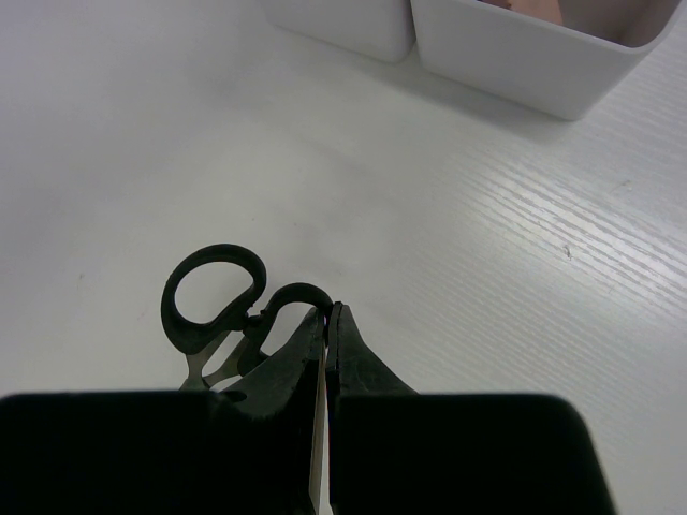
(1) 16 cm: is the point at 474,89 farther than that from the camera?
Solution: yes
